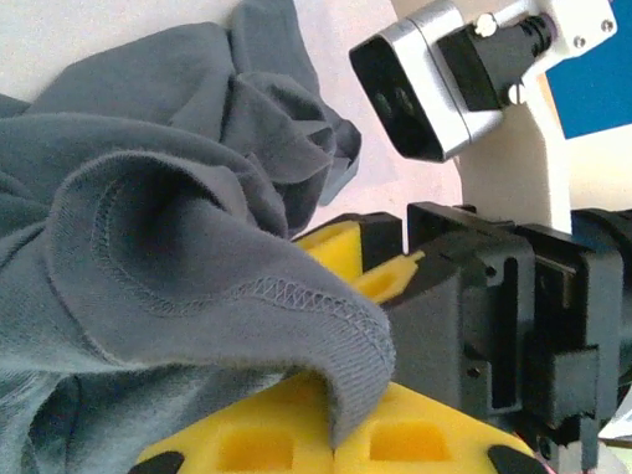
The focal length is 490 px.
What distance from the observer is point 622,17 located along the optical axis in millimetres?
513

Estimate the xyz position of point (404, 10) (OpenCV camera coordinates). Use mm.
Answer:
(116, -297, 623)

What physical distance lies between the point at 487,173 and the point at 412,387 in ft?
0.27

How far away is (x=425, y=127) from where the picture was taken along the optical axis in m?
0.14

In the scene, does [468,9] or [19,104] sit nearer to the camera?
[19,104]

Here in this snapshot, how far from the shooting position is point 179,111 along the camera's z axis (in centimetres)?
26.3

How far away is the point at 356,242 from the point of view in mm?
173

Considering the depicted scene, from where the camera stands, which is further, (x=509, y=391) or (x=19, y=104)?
(x=19, y=104)

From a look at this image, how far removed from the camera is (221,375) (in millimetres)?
116

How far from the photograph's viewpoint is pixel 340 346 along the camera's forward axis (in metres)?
0.07

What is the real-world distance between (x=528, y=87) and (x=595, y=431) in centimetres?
9.1

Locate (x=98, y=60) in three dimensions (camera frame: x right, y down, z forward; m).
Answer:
(-0.119, -0.097, 0.265)

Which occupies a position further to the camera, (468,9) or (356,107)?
(468,9)

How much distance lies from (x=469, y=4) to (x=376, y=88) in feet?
1.68

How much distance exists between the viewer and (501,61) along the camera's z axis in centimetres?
12.7

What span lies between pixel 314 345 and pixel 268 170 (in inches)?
8.91

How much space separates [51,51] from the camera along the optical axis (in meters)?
0.25

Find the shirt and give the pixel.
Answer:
[154, 228]
